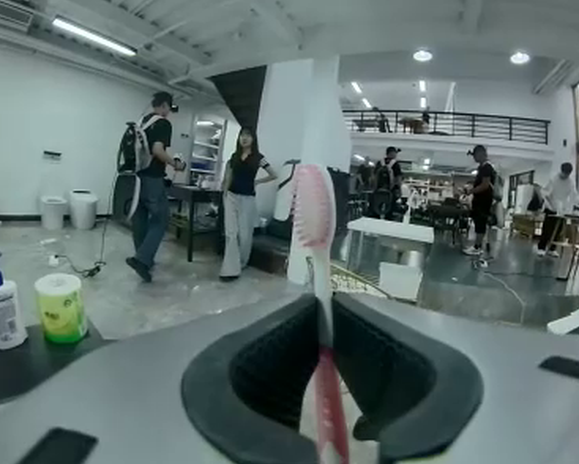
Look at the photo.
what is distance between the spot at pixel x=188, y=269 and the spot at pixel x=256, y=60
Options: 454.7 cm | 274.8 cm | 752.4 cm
274.8 cm
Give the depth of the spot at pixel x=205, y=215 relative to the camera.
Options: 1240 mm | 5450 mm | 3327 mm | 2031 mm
3327 mm
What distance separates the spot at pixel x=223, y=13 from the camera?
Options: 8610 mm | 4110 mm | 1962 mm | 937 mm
1962 mm
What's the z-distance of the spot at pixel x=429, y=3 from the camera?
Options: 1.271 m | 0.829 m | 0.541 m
1.271 m
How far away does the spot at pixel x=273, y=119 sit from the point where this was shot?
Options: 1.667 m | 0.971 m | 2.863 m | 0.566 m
2.863 m
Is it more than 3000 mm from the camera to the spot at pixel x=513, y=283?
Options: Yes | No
No
